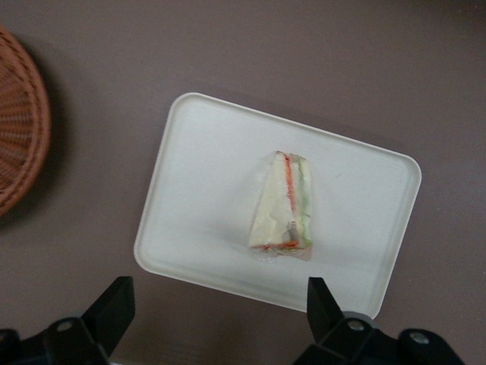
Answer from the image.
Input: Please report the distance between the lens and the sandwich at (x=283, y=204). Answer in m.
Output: 0.42 m
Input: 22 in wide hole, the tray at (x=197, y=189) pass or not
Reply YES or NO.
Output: YES
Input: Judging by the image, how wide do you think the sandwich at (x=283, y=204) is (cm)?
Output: 8 cm
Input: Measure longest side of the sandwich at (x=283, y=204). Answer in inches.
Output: 6 in
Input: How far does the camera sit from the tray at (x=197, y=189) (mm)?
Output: 428 mm
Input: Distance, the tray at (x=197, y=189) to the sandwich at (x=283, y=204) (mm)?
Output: 125 mm
